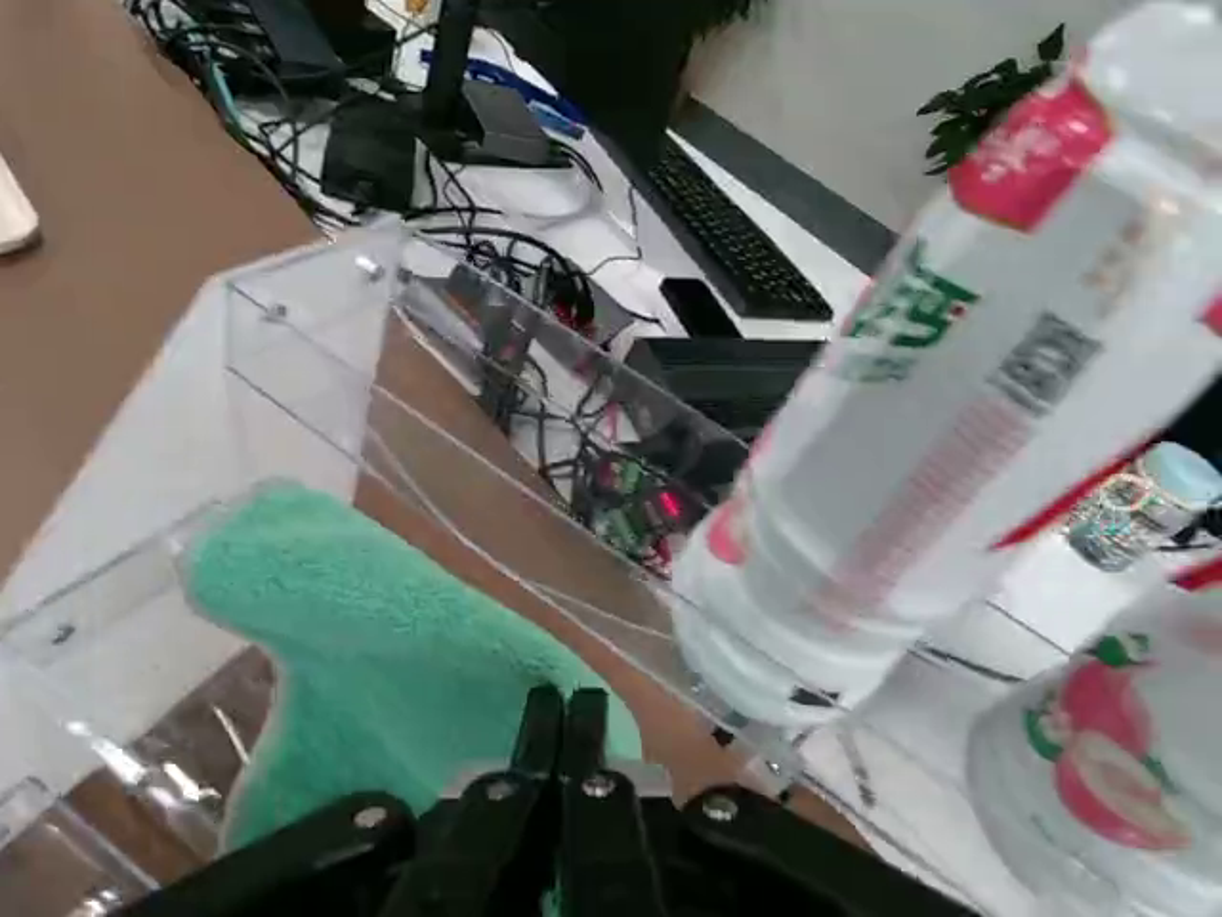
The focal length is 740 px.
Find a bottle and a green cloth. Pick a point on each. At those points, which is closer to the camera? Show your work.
Bottle: at (1033, 333), depth ≈ 12.5 cm
Green cloth: at (405, 669), depth ≈ 15.9 cm
Compare the depths: 12.5 < 15.9
Closer: bottle
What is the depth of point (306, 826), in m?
0.101
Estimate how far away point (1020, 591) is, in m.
0.623
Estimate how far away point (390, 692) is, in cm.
15.9
